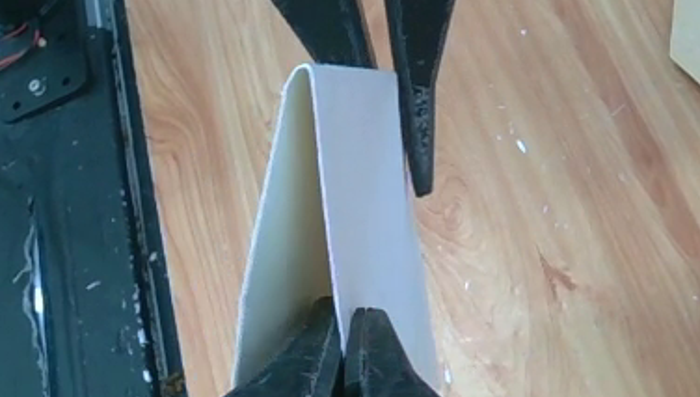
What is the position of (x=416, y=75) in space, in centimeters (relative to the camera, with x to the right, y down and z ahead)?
(1.5, -2.7, 17.8)

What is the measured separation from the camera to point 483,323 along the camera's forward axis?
0.386m

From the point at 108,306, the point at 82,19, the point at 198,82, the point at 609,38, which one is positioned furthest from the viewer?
the point at 82,19

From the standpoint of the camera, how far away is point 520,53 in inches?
17.27

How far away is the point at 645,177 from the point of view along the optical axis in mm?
385

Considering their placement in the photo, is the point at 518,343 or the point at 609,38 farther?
the point at 609,38

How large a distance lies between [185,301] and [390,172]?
0.311 m

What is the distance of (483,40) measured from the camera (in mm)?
450

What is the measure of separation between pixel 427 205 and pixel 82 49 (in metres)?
0.276

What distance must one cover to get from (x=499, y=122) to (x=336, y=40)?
10.64 inches

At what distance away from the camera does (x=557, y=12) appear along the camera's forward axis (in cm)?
44.0

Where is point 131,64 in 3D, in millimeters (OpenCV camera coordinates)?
(-145, -89, 541)

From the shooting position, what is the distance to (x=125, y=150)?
512mm

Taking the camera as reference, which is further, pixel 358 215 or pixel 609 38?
pixel 609 38

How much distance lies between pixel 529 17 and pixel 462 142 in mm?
82

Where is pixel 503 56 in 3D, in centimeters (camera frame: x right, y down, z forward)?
(8.5, -7.8, 44.1)

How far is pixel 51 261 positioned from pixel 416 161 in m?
0.358

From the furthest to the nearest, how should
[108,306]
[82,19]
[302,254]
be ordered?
[82,19] → [108,306] → [302,254]

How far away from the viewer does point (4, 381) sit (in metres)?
0.470

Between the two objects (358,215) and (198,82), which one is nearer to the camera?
(358,215)

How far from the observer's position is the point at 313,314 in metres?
0.136

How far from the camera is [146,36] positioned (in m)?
0.546

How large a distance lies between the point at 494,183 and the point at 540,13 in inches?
4.11
